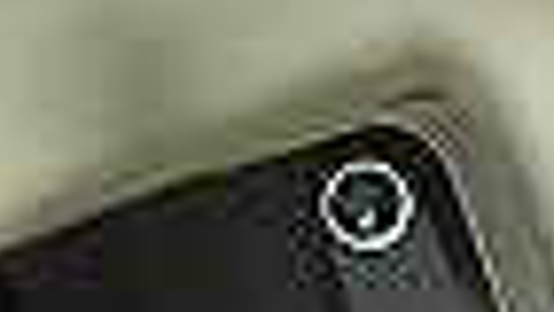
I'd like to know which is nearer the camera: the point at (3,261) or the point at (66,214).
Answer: the point at (3,261)
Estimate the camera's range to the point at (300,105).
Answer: 0.751 m
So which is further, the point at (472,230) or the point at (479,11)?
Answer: the point at (479,11)
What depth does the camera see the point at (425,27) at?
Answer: 0.705 m
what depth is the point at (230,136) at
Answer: 0.781 m
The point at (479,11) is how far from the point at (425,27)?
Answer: 0.053 m
